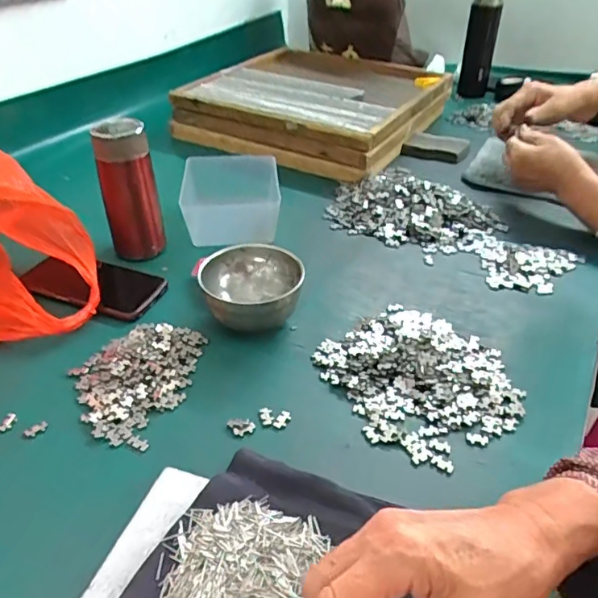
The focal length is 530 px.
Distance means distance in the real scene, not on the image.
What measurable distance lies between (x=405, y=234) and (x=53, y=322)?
1.432ft

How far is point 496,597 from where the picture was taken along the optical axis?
24.1 centimetres

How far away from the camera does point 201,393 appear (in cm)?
49.6

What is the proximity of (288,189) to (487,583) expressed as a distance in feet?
2.115

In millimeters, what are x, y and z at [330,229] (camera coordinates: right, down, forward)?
(44, -96, 734)

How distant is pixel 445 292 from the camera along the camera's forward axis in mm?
620

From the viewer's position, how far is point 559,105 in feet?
2.529

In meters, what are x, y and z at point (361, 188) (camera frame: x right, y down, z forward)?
(0.091, -0.162, 0.780)

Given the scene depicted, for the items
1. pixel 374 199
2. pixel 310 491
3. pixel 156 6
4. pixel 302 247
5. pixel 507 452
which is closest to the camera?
pixel 310 491

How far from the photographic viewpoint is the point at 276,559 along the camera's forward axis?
1.183ft

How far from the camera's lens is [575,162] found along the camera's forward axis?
0.668m

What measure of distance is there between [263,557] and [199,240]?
16.77 inches

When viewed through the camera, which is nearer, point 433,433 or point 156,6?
point 433,433

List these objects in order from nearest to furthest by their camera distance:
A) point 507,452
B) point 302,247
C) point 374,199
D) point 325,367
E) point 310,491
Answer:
point 310,491 → point 507,452 → point 325,367 → point 302,247 → point 374,199

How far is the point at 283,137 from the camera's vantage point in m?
0.845

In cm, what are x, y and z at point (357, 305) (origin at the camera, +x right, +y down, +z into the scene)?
(6.6, 0.7, 60.3)

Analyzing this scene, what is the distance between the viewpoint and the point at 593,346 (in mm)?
544

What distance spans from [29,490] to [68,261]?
0.257 meters

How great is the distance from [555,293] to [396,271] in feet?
0.602

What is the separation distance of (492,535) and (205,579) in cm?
19.0

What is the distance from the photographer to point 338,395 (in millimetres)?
498

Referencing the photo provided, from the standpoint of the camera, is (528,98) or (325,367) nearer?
(325,367)

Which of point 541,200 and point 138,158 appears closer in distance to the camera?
point 138,158
